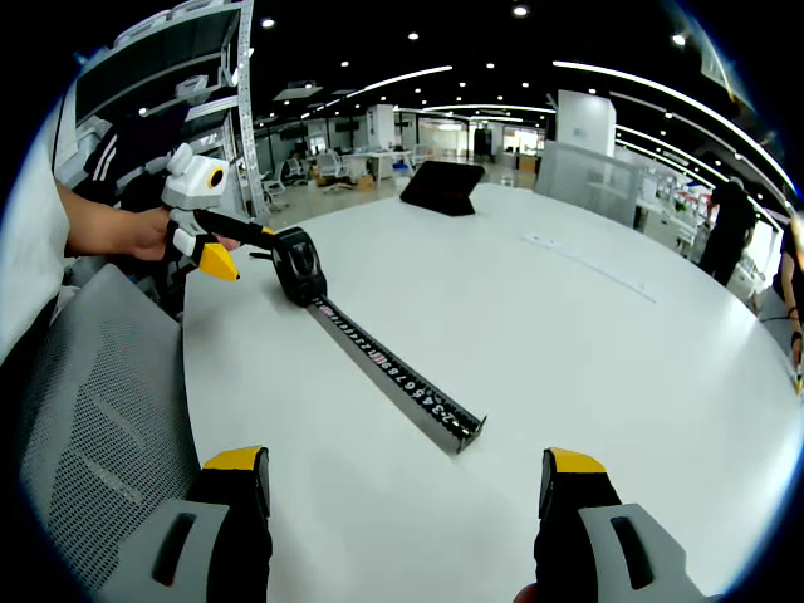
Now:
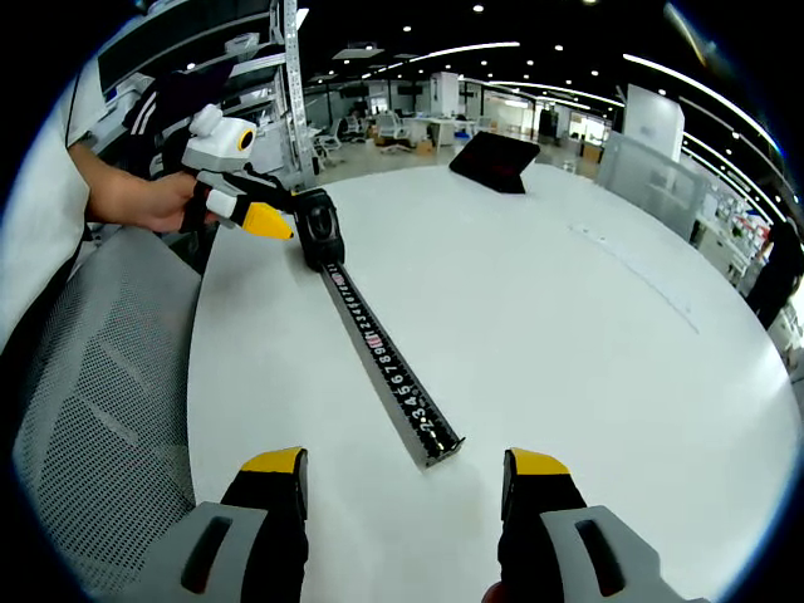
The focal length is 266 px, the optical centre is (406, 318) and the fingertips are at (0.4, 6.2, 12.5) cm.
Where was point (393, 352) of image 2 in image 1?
[399, 364]
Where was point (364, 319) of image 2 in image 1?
[363, 341]
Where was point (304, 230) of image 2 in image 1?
[287, 267]
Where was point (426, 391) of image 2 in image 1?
[439, 389]
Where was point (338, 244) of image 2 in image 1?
[320, 279]
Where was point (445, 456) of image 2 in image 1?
[472, 439]
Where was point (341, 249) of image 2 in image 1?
[323, 283]
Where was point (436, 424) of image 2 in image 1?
[456, 414]
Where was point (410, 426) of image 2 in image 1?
[434, 421]
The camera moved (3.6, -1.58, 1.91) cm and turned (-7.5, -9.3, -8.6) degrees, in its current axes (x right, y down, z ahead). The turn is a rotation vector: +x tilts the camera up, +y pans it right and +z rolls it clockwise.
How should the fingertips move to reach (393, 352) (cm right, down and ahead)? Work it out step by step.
Match in image 1: (399, 364)
Lens distortion: small
Without the rotation = (399, 364) rotated by (7.5, 9.3, 8.6) degrees = (438, 331)
Disparity in x = 438 - 393 = 45 px
Pixels from centre = 438 - 406 = 32 px
Depth = (focal length × move right - pixels from centre × move ahead) / disparity = (266 × 3.6 - 32 × 1.91) / 45 = (957.6 - 61.12) / 45 = 896.48 / 45 = 19.9 cm
Right of the camera = (x - centre x) × depth / focal length = (393 - 406) × 19.9 / 266 = -1.0 cm
Down from the camera = (y - centre y) × depth / focal length = (352 - 318) × 19.9 / 266 = 2.5 cm
From the fingertips = (right, down, depth) - fingertips = (-1.0, 2.5, 19.9) - (0.4, 6.2, 12.5) = (-1.4, -3.7, 7.4) cm
Is that point where the fingertips would close? no
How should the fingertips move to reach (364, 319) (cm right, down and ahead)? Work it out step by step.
Match in image 1: (363, 341)
Lens distortion: small
Without the rotation = (363, 341) rotated by (7.5, 9.3, 8.6) degrees = (406, 303)
Disparity in x = 406 - 364 = 42 px
Pixels from centre = 406 - 406 = 0 px
Depth = (focal length × move right - pixels from centre × move ahead) / disparity = (266 × 3.6 - 0 × 1.91) / 42 = (957.6 - 0) / 42 = 957.6 / 42 = 22.8 cm
Right of the camera = (x - centre x) × depth / focal length = (364 - 406) × 22.8 / 266 = -3.6 cm
Down from the camera = (y - centre y) × depth / focal length = (319 - 318) × 22.8 / 266 = 0.1 cm
From the fingertips = (right, down, depth) - fingertips = (-3.6, 0.1, 22.8) - (0.4, 6.2, 12.5) = (-4.0, -6.1, 10.3) cm
Is that point where the fingertips would close? no
